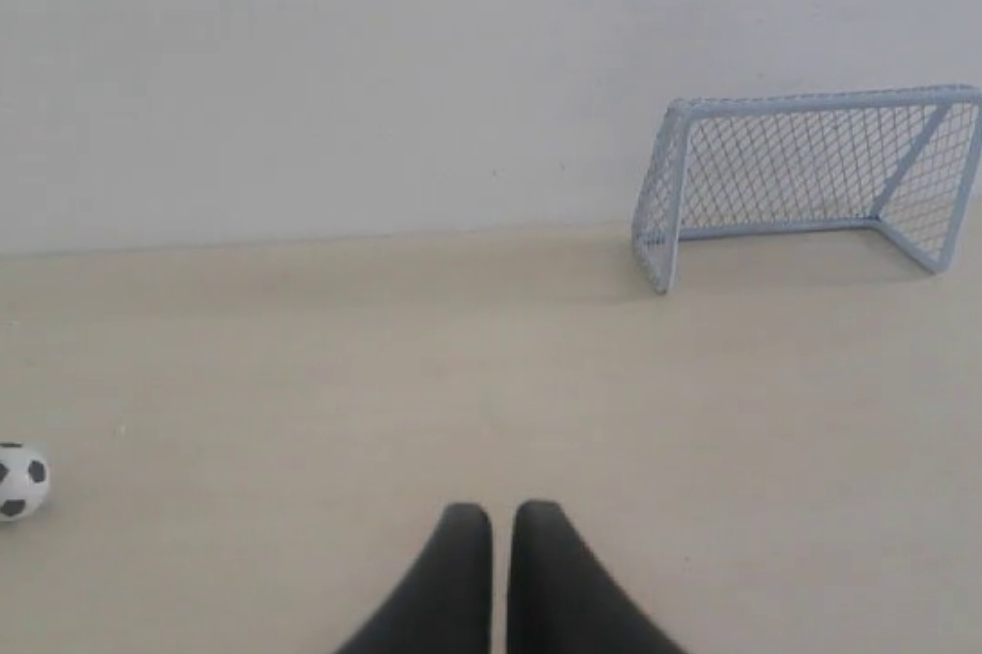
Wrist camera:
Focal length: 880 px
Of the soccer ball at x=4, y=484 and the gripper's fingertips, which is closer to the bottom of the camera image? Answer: The gripper's fingertips are nearer the bottom of the camera image than the soccer ball at x=4, y=484.
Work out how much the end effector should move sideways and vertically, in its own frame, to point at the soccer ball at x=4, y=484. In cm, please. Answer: You'd move 22.9 centimetres to the left and 11.9 centimetres down.
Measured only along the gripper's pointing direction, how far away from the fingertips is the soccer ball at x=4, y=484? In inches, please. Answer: Around 10.4 inches forward.
